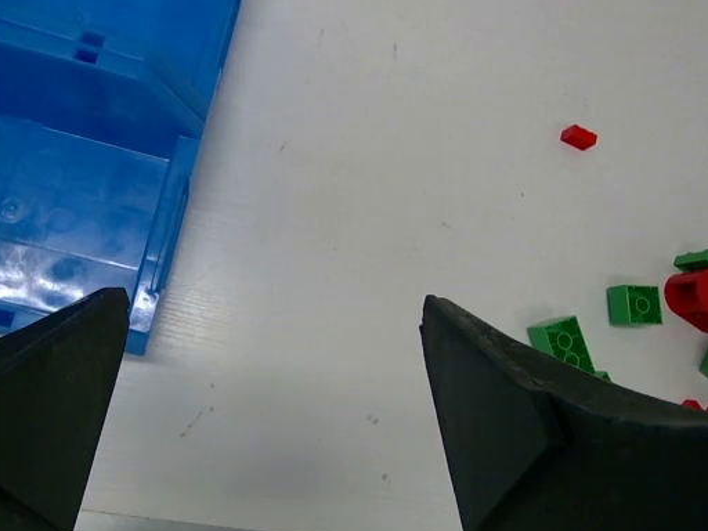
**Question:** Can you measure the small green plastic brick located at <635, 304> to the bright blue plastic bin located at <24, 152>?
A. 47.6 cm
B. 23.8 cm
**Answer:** A

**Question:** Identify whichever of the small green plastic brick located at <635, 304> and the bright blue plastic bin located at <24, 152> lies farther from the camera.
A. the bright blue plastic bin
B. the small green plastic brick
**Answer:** B

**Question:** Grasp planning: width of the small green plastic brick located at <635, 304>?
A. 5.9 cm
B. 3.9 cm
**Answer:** B

